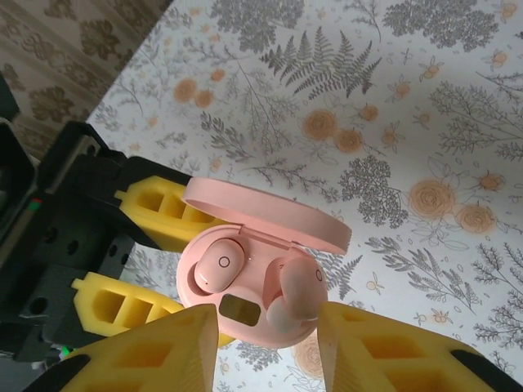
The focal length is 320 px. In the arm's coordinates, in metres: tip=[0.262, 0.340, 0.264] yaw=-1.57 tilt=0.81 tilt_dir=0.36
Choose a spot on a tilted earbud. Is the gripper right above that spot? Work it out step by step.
Tilted earbud: at (299, 286)
Going straight down, the gripper lands at: (288, 313)
Gap right in the picture ≈ 0.004 m
Gap up in the picture ≈ 0.009 m
Picture right, in the arm's axes = (cos(yaw), sin(yaw)) = (cos(-1.57), sin(-1.57)) = (0.001, -1.000)
Picture up, in the arm's axes = (-sin(yaw), cos(yaw)) = (1.000, 0.001)
Move = gap right × picture right + gap up × picture up = 0.004 × (0.001, -1.000) + 0.009 × (1.000, 0.001) = (0.009, -0.004) m
New position = tip + move = (0.262, 0.340) + (0.009, -0.004) = (0.271, 0.336) m
Length of the move = √(0.009² + (-0.004)²) = 0.010 m
Lined up (within 0.02 m)? 0.010 < 0.02, so yes
